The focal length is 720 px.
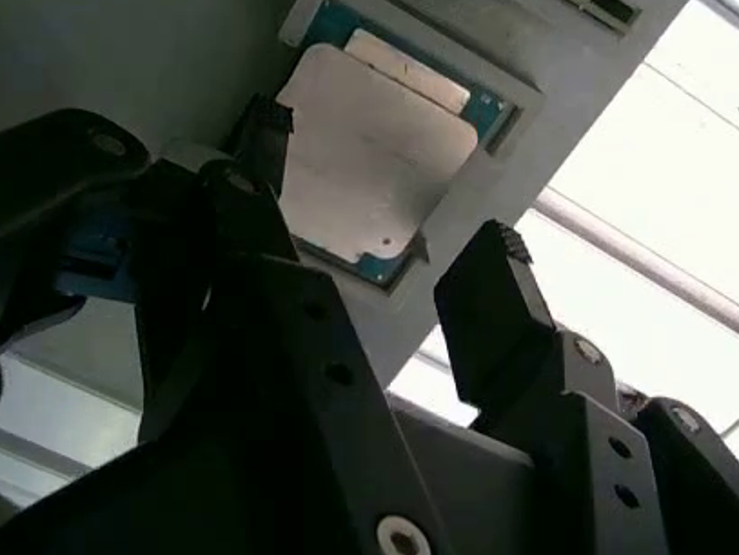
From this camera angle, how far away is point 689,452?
0.112 m

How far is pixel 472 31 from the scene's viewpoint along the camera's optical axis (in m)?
0.156

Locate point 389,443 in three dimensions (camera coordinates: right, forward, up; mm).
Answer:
(2, 76, -17)

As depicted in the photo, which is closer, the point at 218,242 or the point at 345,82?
the point at 218,242

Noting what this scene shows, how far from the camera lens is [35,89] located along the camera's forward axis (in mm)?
160

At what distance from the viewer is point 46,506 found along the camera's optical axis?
63 millimetres

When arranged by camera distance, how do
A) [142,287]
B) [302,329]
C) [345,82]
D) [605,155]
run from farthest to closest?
[605,155] > [345,82] > [142,287] > [302,329]

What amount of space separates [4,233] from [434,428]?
0.057m

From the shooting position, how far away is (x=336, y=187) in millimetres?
161

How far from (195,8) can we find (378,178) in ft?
0.180

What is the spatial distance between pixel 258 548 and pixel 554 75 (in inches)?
5.06

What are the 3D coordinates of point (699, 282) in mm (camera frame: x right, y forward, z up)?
(91, 204, -1)

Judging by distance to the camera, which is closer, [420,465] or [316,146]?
[420,465]

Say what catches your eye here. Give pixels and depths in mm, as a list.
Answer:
- cpu (360,156): 157 mm

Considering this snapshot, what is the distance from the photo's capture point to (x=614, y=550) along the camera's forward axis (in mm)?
79

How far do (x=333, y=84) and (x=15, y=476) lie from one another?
176 millimetres

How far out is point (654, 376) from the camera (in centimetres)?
22.0

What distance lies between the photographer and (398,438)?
0.078 meters
